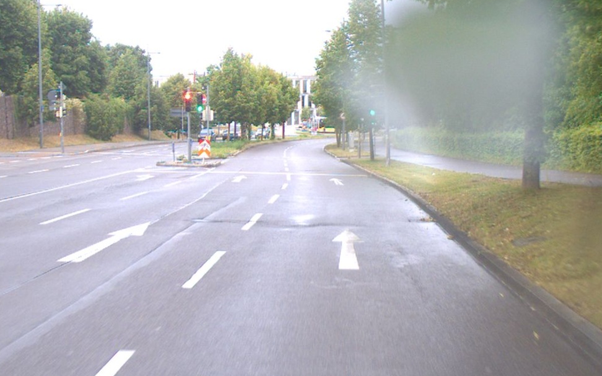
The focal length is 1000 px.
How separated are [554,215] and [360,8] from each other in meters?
40.6

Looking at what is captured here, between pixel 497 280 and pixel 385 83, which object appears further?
pixel 385 83

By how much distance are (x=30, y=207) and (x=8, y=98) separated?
51520mm

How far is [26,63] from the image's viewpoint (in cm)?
7775

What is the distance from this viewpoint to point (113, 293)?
973 centimetres

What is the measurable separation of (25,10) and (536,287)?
244 ft

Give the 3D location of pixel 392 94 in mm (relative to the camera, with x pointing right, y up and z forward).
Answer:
(4818, 4656, 51928)

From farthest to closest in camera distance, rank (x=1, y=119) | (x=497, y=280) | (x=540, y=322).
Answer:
(x=1, y=119) > (x=497, y=280) > (x=540, y=322)

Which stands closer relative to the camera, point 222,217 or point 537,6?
point 537,6

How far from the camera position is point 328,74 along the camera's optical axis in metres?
55.2

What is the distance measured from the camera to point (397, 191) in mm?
27671

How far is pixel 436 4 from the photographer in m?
18.3

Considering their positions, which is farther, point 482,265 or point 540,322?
point 482,265

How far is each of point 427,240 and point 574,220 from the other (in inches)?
115

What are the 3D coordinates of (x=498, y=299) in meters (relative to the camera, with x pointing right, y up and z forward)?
(1.93, -1.04, 9.74)

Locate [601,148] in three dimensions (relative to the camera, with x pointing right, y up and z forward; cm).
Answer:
(864, 108, 2832)

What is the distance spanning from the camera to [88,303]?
9.22 meters

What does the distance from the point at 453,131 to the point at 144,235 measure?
161 ft

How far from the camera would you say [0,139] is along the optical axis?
2620 inches

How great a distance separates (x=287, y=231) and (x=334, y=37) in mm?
39093

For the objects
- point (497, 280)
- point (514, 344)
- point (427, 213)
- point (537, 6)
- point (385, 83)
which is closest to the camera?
point (514, 344)

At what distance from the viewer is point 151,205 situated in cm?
2055

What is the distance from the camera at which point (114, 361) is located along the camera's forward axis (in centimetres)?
687
